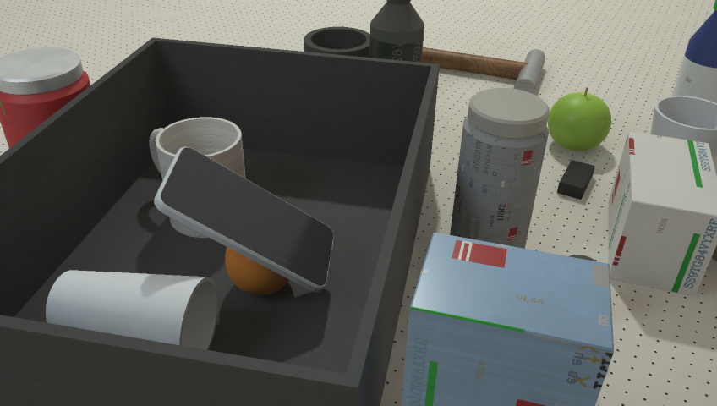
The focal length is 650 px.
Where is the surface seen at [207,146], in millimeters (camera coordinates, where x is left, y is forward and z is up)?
(144, 618, 54)

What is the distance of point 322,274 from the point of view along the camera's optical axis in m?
0.50

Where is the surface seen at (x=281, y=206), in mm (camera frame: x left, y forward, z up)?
(61, 514, -3)

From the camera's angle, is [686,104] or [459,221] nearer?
[459,221]

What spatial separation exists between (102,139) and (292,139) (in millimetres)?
197

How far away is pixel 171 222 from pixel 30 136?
146 millimetres

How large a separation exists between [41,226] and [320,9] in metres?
0.72

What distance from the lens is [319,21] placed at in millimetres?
1075

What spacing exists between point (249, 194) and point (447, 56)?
49.4 centimetres

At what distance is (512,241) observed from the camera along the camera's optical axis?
0.54 m

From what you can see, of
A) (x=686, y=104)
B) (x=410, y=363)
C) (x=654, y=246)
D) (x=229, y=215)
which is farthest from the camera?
(x=686, y=104)

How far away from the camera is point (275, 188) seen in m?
0.66

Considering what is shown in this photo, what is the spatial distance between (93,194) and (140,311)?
20.3 centimetres

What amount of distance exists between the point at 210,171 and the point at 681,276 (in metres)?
0.39

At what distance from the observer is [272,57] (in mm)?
654

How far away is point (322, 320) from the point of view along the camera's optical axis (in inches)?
19.93

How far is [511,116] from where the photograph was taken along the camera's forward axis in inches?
18.95

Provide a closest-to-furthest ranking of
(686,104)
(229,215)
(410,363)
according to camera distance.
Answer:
(410,363)
(229,215)
(686,104)

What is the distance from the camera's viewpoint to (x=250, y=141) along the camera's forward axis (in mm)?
717

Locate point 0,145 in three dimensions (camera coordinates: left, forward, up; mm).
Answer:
(402, 727, 65)

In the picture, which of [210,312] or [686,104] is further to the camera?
[686,104]

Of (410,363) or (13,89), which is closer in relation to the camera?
(410,363)

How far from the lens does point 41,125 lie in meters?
0.52
